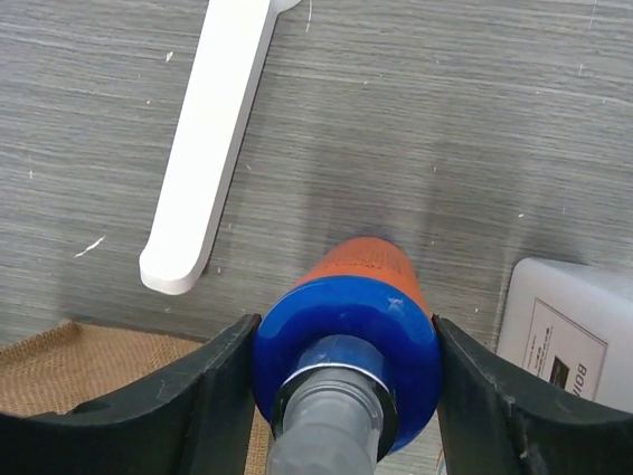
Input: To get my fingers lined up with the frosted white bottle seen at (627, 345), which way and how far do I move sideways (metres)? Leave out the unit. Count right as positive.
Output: +0.083
